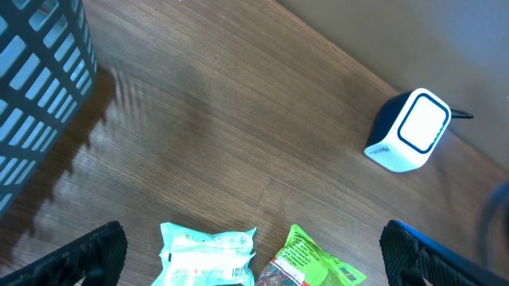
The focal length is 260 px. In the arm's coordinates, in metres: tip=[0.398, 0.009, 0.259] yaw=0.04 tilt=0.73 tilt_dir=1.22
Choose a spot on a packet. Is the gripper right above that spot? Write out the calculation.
Packet: at (205, 258)
Going straight down, the gripper lands at: (189, 207)
Offset right in the picture ≈ 0.020 m
Offset up in the picture ≈ -0.059 m
Picture right, in the arm's axes = (cos(yaw), sin(yaw)) = (cos(0.04), sin(0.04)) = (0.999, 0.040)
Picture up, in the arm's axes = (-sin(yaw), cos(yaw)) = (-0.040, 0.999)
Move = offset right × picture right + offset up × picture up = 0.020 × (0.999, 0.040) + (-0.059) × (-0.040, 0.999) = (0.022, -0.058) m
Goal = tip + move = (0.398, 0.009) + (0.022, -0.058) = (0.420, -0.049) m
Length of the move = √(0.022² + (-0.058)²) = 0.062 m
Lined up (within 0.02 m)? 0.062 ≥ 0.02, so no
